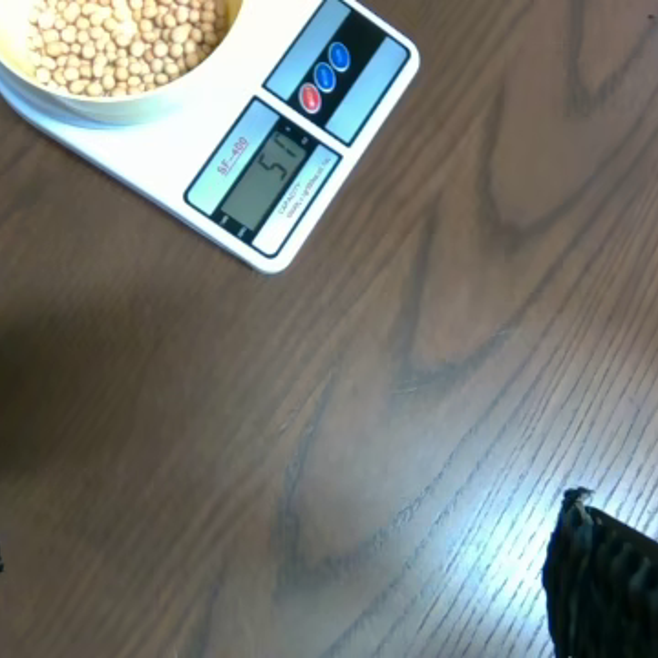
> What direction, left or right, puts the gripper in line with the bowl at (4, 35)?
left
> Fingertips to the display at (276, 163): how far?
about 23.9 centimetres
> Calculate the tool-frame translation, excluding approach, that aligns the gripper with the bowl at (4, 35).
13.2 centimetres left, 7.5 centimetres up
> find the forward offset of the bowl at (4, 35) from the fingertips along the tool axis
about 25.1 centimetres
